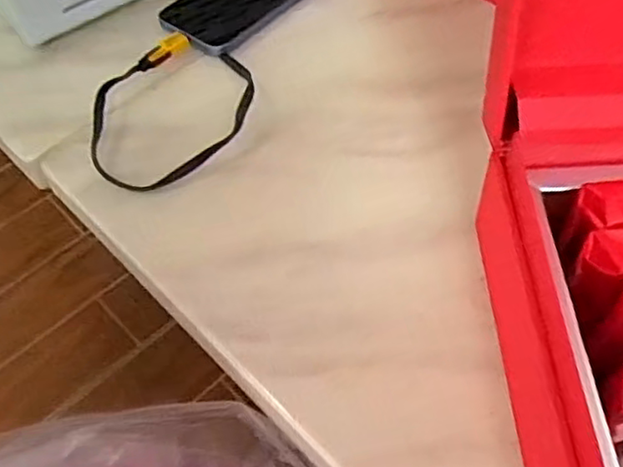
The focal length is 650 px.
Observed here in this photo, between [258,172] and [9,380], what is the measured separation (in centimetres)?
99.5

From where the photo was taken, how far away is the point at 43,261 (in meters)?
1.323

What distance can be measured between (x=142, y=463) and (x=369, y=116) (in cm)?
25.6

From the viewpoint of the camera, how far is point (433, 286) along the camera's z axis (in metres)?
0.353

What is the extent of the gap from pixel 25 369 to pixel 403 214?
42.61 inches

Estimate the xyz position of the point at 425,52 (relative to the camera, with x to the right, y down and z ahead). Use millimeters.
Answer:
(80, -127, 452)

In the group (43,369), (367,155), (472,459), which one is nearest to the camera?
(472,459)

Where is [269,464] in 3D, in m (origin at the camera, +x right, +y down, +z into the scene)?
(-0.023, 0.126, 0.352)

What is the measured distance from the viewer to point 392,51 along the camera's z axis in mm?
463

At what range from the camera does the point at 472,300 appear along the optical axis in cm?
34.5

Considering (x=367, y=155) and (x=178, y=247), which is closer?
(x=178, y=247)

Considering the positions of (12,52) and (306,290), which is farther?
(12,52)

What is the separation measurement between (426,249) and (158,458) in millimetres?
182

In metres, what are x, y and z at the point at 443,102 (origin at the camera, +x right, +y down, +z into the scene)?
(0.086, -0.086, 0.422)

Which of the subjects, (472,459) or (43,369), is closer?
(472,459)

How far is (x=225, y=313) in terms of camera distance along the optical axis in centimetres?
34.8

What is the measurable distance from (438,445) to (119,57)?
38.2 cm

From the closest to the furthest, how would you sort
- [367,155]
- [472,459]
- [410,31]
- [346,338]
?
1. [472,459]
2. [346,338]
3. [367,155]
4. [410,31]

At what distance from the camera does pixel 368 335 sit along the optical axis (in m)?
0.340

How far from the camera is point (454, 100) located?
0.420 meters

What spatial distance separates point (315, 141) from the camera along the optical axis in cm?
42.9

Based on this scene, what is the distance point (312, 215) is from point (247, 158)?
6.7 centimetres

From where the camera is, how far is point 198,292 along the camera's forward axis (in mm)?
358
